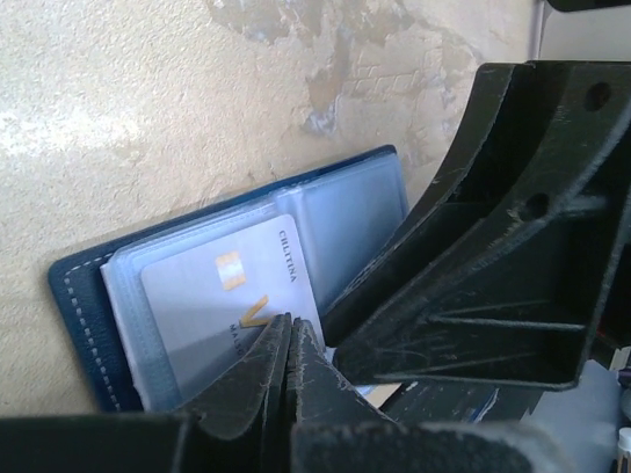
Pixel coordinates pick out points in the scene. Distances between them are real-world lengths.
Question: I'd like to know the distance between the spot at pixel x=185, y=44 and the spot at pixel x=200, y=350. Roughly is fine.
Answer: around 9 cm

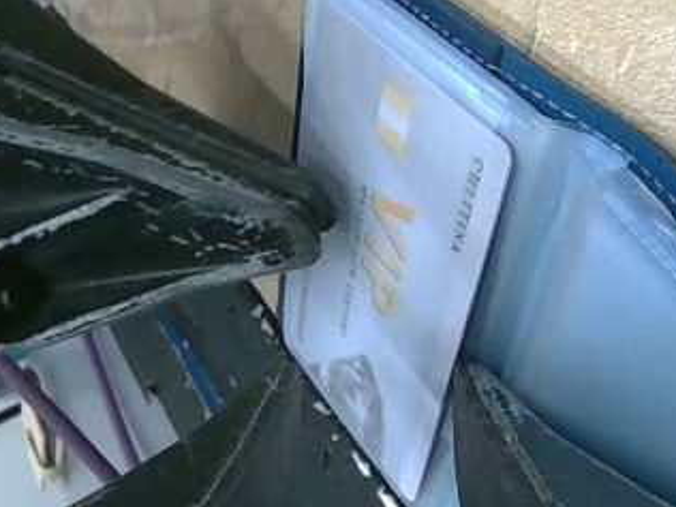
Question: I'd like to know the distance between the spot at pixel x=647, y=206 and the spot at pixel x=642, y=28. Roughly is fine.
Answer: around 2 cm

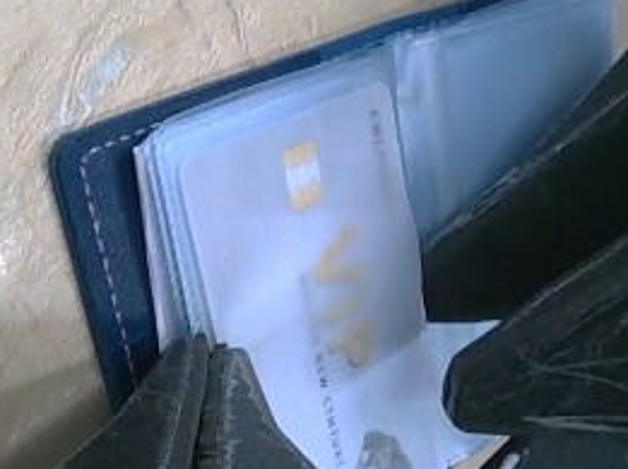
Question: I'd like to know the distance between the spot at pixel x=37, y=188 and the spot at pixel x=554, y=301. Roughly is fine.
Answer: around 9 cm

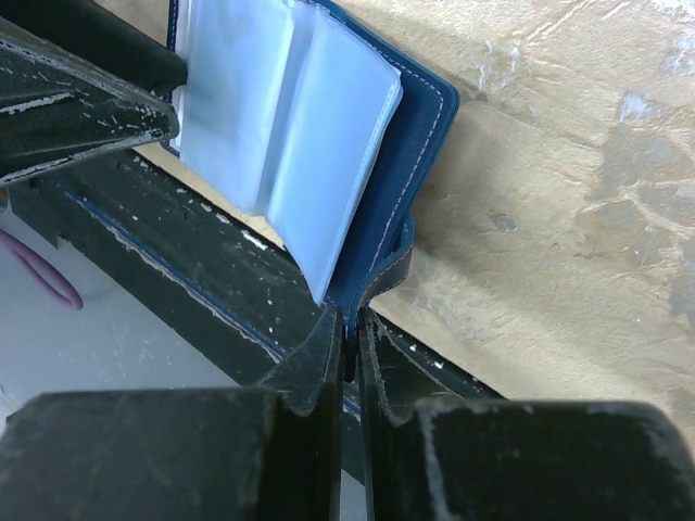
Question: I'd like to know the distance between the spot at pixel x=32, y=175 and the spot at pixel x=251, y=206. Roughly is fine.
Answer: around 9 cm

